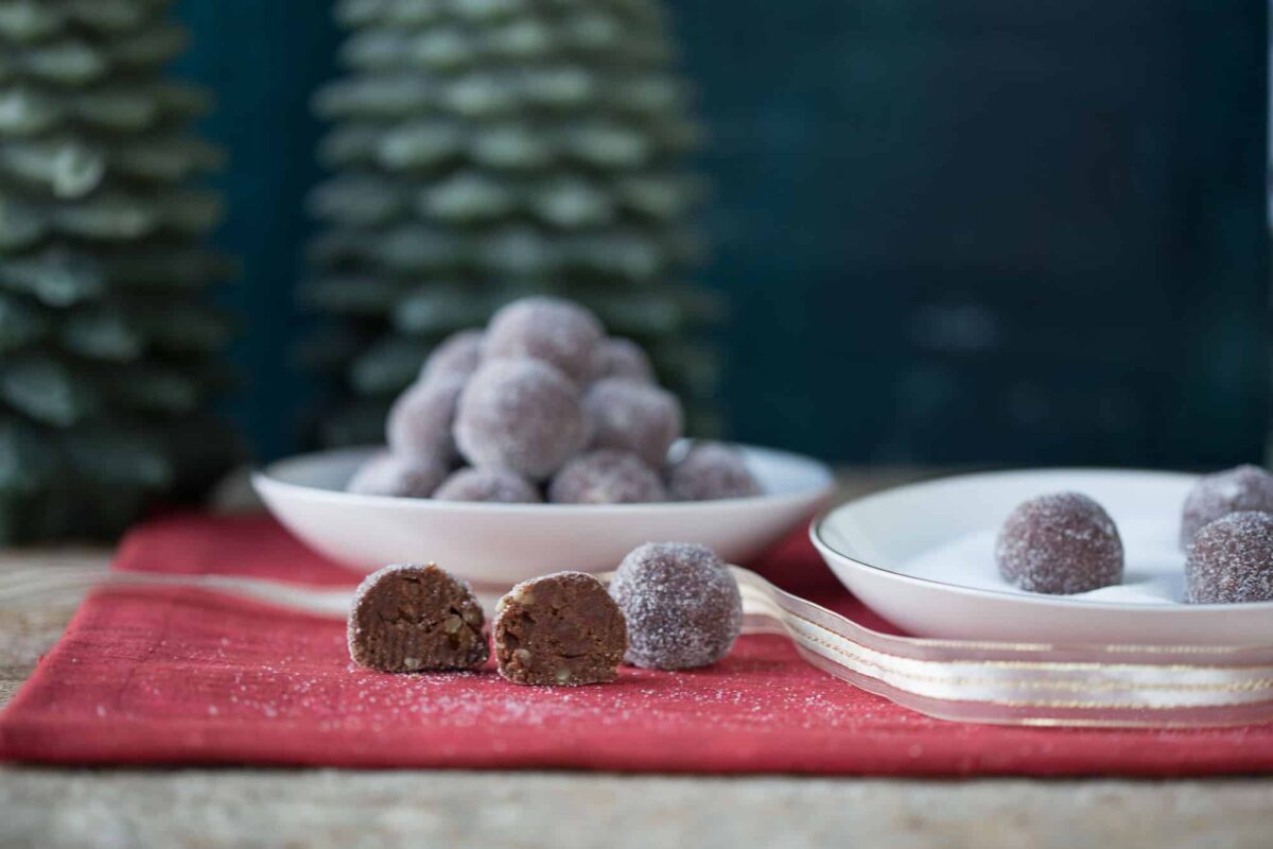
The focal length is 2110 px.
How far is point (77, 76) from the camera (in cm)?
59.6
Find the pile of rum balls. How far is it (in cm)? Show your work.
Pixel: (542, 422)
Endpoints: (389, 412), (740, 457)
Size in the image = √((740 − 389)² + (457 − 412)²) = 354 px
Physical size ≈ 9.0 cm
Depth = focal length × physical size / size in the image = 2110 × 9.0 / 354 = 53.6 cm
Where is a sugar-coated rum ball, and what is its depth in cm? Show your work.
Pixel: (676, 605)
Endpoints: (639, 548), (713, 662)
Size in the image = √((713 − 639)² + (662 − 548)²) = 136 px
Physical size ≈ 2.9 cm
Depth = focal length × physical size / size in the image = 2110 × 2.9 / 136 = 45.0 cm
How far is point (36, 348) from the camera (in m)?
0.604
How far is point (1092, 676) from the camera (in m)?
0.415
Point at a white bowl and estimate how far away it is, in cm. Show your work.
Pixel: (527, 527)
Endpoints: (282, 522), (822, 502)
Size in the image = √((822 − 282)² + (522 − 502)²) = 540 px
Physical size ≈ 13.0 cm
Depth = focal length × physical size / size in the image = 2110 × 13.0 / 540 = 50.8 cm
